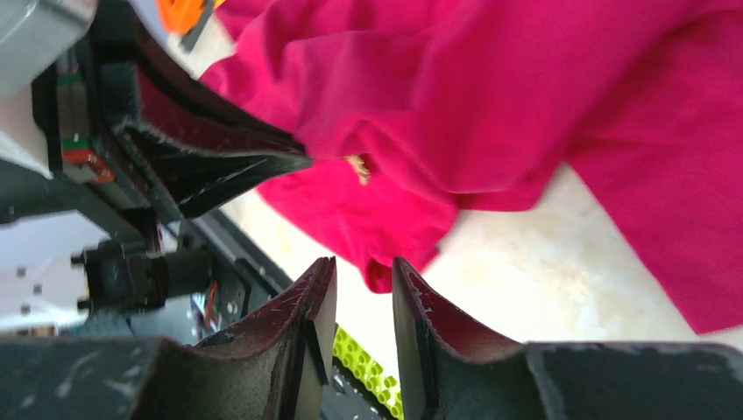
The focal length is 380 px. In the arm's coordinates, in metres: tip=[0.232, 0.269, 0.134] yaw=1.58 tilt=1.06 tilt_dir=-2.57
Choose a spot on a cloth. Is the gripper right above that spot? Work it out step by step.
Cloth: at (473, 91)
Going straight down, the gripper lands at: (497, 240)
Offset right in the picture ≈ 0.005 m (measured in the arm's xy plane; from this camera angle, the point appears left of the landing spot)
Offset up in the picture ≈ 0.083 m
Picture right, in the arm's axes = (cos(yaw), sin(yaw)) = (cos(1.58), sin(1.58)) = (-0.009, 1.000)
Picture up, in the arm's axes = (-sin(yaw), cos(yaw)) = (-1.000, -0.009)
Move = offset right × picture right + offset up × picture up = 0.005 × (-0.009, 1.000) + 0.083 × (-1.000, -0.009) = (-0.083, 0.004) m
Goal = tip + move = (0.232, 0.269) + (-0.083, 0.004) = (0.149, 0.273) m
Distance to move = √((-0.083)² + 0.004²) = 0.083 m
Lined up (within 0.02 m)? 0.083 ≥ 0.02, so no
